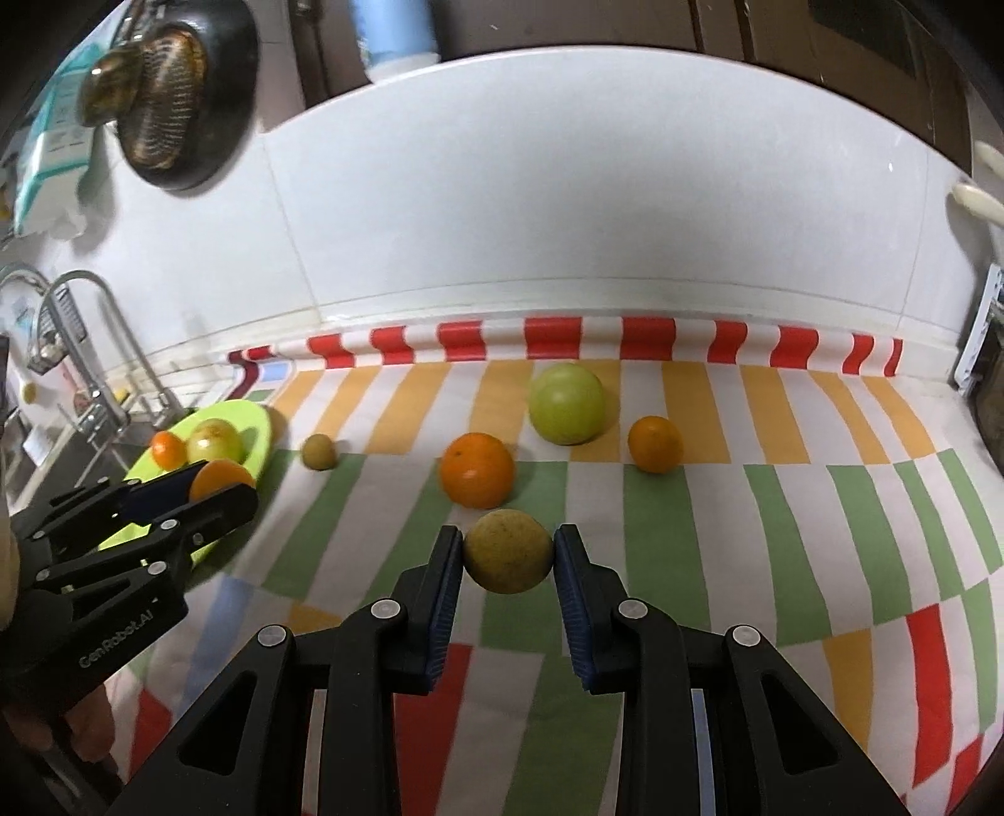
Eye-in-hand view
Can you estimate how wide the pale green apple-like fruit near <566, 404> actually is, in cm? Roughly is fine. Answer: Close to 5 cm.
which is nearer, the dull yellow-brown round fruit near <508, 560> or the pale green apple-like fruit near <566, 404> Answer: It's the dull yellow-brown round fruit.
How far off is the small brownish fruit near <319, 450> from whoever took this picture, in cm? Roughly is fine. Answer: Approximately 24 cm.
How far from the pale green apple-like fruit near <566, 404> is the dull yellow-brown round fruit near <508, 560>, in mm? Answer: It's about 130 mm.
